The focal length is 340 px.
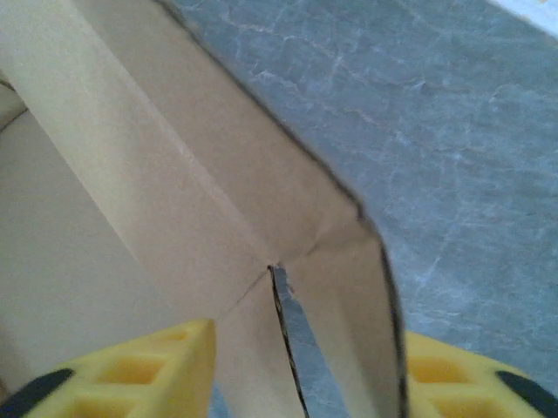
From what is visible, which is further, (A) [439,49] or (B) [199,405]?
(A) [439,49]

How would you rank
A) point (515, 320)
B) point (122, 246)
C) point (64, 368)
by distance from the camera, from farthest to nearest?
point (122, 246)
point (515, 320)
point (64, 368)

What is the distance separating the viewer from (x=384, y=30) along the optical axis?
10.93 inches

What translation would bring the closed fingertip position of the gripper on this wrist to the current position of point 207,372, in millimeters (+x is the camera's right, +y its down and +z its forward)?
(-19, 5, -11)

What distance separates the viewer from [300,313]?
25.6 cm

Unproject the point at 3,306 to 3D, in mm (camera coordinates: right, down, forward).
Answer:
(-240, 86, 291)

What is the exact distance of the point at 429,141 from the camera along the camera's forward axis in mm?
260

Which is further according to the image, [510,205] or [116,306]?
[116,306]

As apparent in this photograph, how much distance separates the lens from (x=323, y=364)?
0.815ft

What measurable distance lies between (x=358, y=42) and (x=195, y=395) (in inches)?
11.16

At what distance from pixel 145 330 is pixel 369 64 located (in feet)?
0.919

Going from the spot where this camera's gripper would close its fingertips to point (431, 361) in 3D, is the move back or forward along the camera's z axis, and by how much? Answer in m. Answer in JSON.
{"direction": "back", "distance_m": 0.022}

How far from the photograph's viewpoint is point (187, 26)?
0.303 meters

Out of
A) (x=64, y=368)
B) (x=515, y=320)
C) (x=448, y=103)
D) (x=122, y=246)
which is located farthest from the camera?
(x=122, y=246)

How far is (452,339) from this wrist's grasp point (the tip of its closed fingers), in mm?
197

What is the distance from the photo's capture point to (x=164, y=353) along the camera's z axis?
7.2 cm

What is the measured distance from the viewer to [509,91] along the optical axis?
25.7cm

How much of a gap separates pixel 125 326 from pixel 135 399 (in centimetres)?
24.6

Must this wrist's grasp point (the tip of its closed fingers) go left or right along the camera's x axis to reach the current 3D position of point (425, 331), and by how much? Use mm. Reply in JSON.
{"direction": "right", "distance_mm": 102}

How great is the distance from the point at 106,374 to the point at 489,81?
30.3 cm

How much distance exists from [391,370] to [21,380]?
336 mm

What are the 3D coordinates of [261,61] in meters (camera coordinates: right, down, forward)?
(-0.018, -0.123, 0.289)

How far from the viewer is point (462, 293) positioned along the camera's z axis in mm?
241

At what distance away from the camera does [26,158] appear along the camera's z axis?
30.9 cm

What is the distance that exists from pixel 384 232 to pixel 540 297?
0.372ft

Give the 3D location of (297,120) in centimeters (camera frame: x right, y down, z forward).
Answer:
(1.2, -7.0, 27.7)
